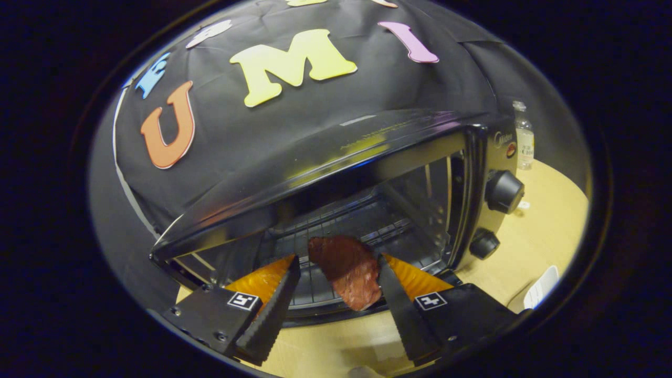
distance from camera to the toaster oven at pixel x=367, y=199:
29 cm.
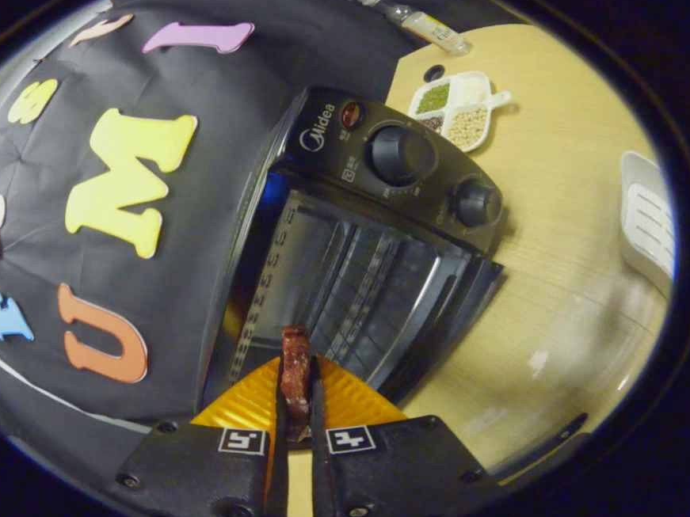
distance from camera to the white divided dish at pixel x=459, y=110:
24 cm.
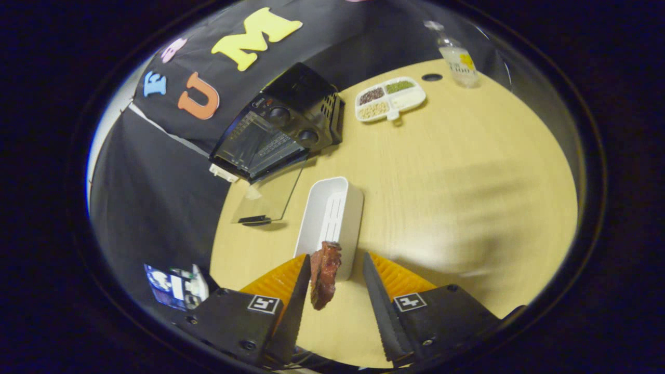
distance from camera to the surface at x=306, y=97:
28 cm.
